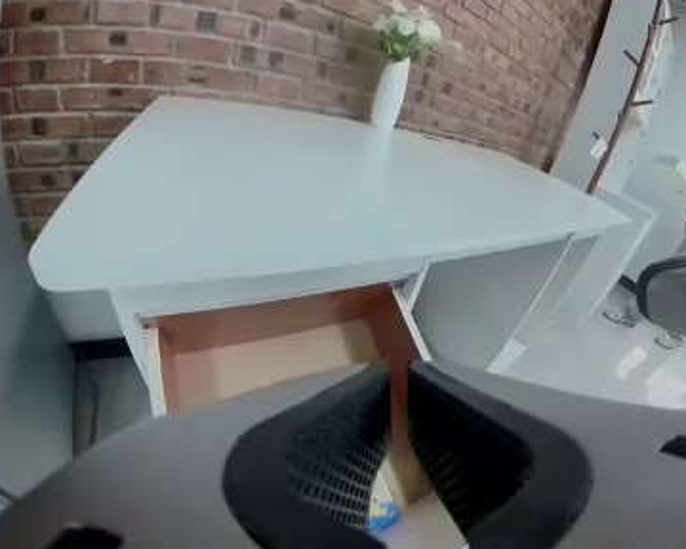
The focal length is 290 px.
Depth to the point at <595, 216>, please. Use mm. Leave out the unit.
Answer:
506
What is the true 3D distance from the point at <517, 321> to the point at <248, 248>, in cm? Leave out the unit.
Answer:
81.2
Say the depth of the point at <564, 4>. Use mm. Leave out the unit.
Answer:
655
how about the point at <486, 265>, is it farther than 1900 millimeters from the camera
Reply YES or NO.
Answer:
NO.
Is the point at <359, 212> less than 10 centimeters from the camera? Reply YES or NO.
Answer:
NO.
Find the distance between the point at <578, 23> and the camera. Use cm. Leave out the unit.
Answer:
74.2
